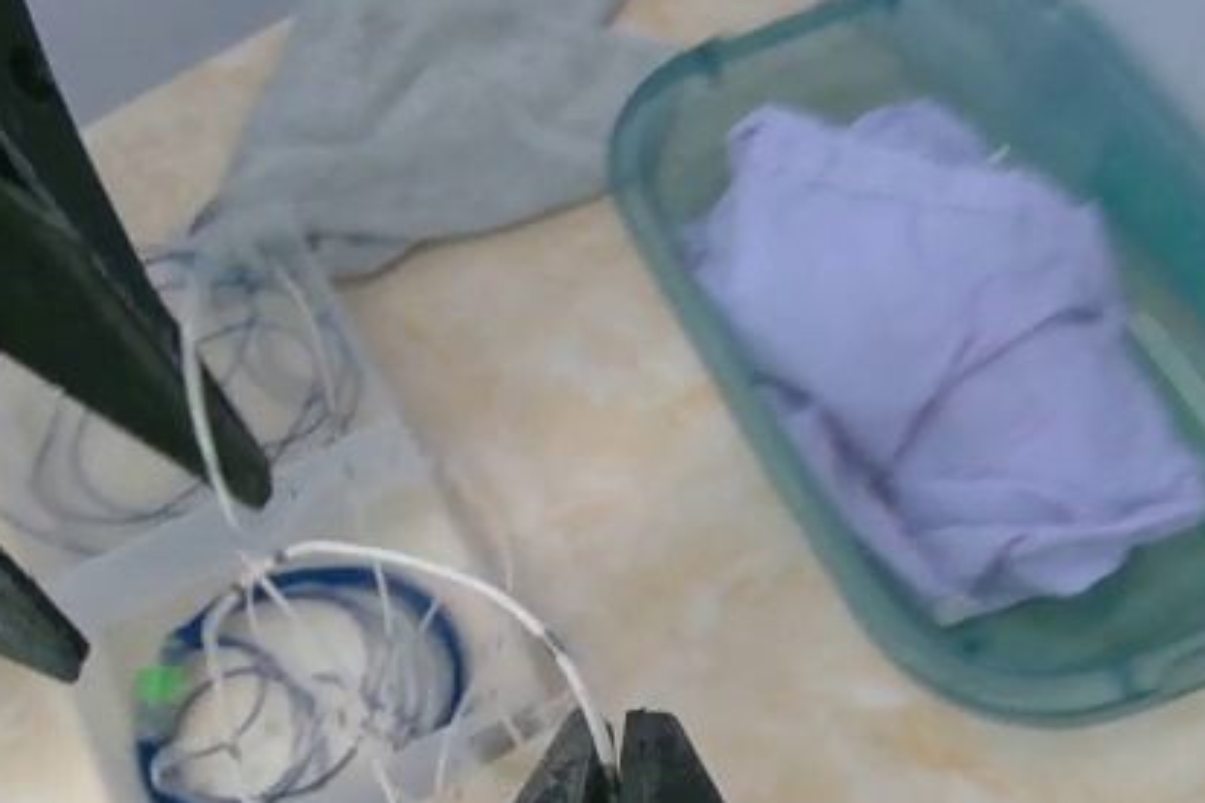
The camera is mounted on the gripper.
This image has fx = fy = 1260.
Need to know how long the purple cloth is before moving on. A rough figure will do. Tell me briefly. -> My estimate is 0.24 m.
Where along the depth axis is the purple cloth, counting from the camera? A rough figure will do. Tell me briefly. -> It's about 0.53 m away.
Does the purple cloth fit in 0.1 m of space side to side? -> no
